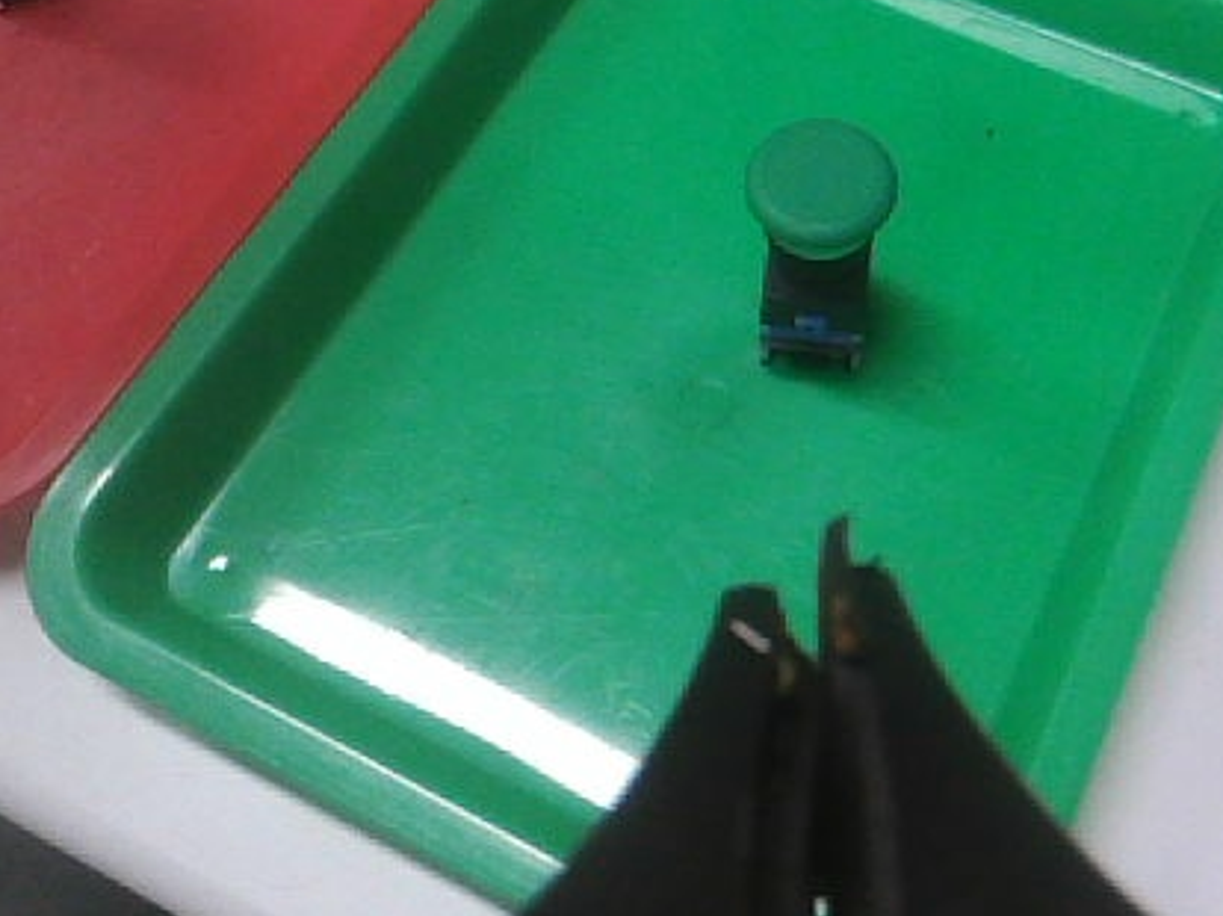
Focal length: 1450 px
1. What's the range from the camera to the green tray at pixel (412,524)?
39.1 centimetres.
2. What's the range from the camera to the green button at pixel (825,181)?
35.9 centimetres.
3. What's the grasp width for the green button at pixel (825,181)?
3.7 centimetres.
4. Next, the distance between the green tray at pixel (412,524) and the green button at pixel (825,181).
14.5 centimetres.
